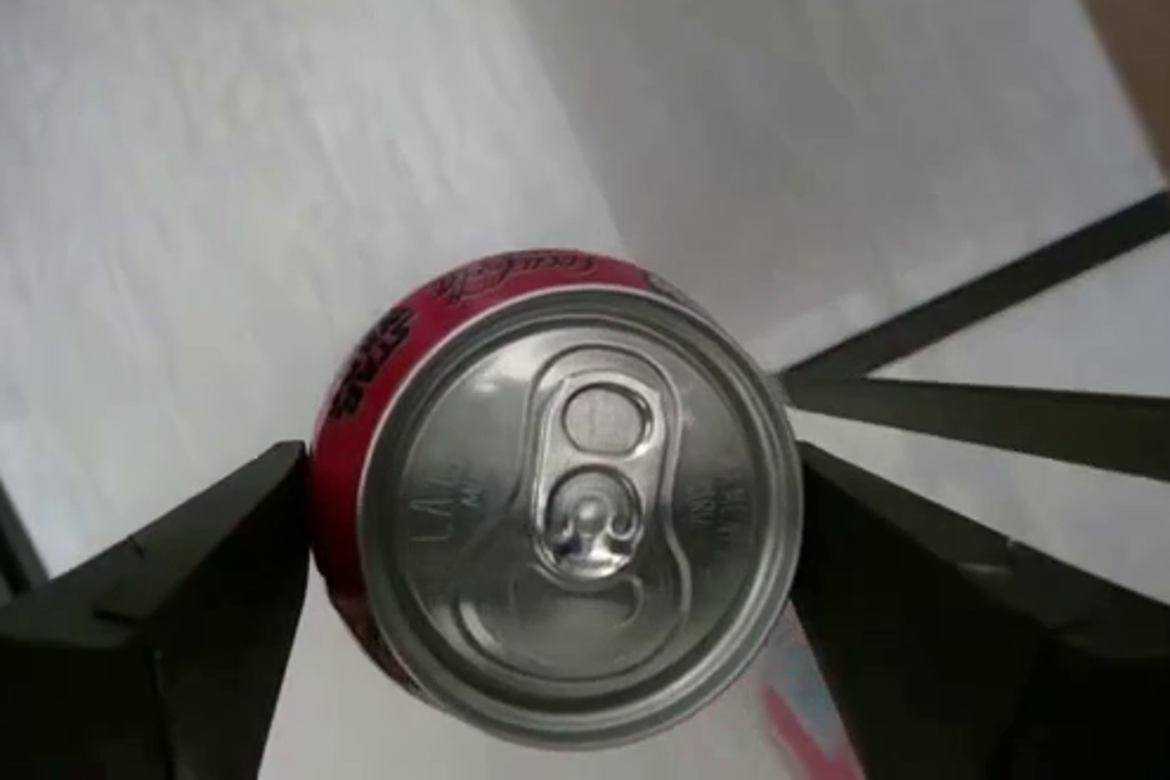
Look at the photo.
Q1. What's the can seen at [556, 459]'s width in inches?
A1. 2.4

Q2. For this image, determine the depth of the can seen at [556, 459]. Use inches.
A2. 3.6

